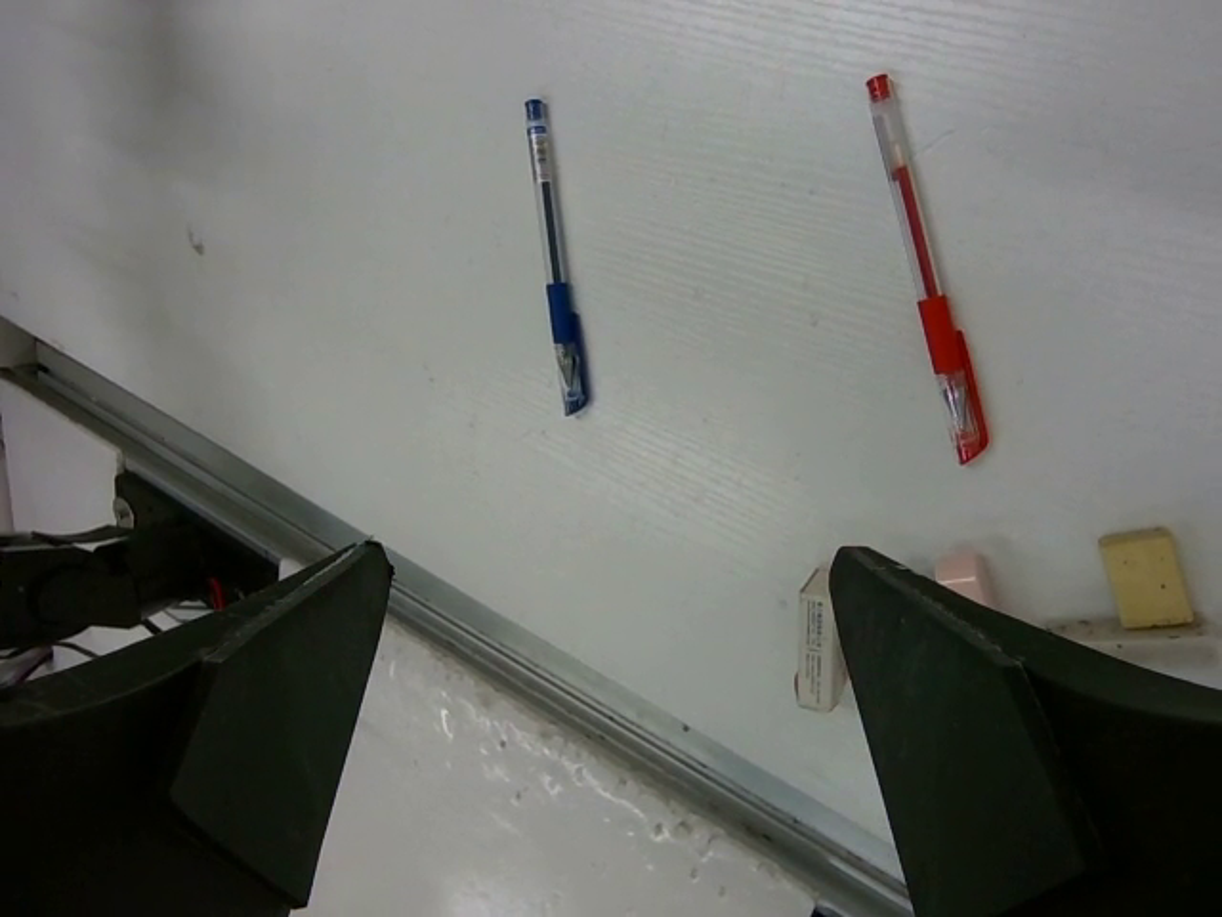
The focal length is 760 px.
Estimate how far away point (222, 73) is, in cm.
44.9
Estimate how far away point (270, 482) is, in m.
0.528
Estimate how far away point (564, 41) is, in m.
0.335
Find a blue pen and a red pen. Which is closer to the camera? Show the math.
Blue pen: at (566, 325), depth ≈ 36.4 cm
Red pen: at (944, 339), depth ≈ 28.2 cm
Comparison: 28.2 < 36.4
Closer: red pen
